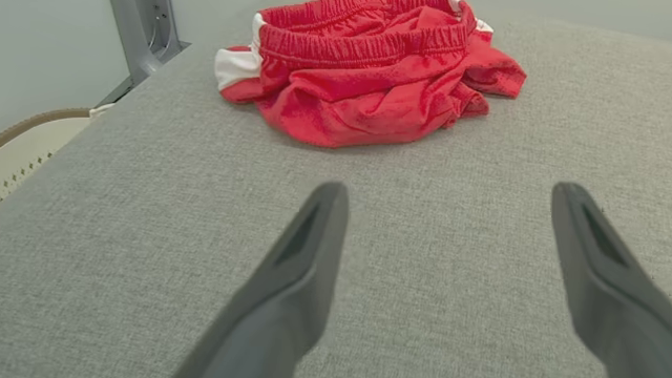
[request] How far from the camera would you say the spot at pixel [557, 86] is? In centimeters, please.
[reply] roughly 37.5 cm
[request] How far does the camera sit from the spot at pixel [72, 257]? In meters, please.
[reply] roughly 0.279 m
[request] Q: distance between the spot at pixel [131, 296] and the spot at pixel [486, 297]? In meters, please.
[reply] roughly 0.168 m
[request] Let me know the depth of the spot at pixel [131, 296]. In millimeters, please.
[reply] roughly 261 mm
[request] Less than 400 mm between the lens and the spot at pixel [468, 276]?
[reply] yes
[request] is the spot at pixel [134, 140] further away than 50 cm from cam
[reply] no
